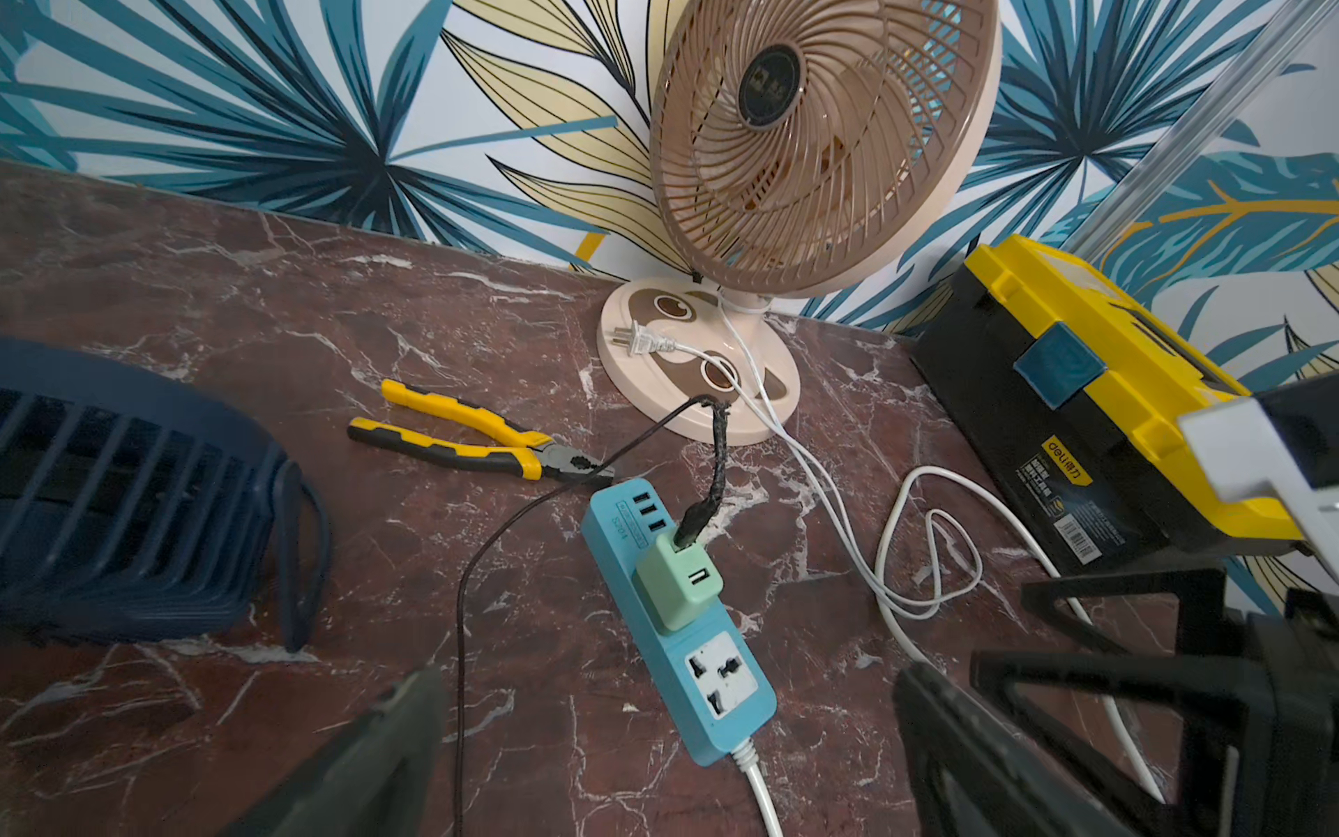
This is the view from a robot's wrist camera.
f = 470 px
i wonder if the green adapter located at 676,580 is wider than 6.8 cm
Nope.
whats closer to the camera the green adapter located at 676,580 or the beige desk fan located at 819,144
The green adapter.
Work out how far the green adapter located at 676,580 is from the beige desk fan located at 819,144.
263 mm.
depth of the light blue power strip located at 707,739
246 mm.
